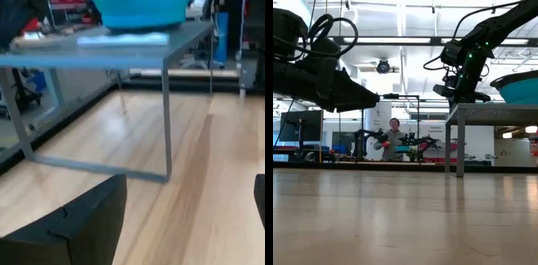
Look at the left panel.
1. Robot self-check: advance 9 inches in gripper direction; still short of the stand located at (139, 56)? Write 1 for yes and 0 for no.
0
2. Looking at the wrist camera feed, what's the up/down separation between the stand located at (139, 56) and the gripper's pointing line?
Approximately 1.9 inches up.
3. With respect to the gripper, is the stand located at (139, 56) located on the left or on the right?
Left.
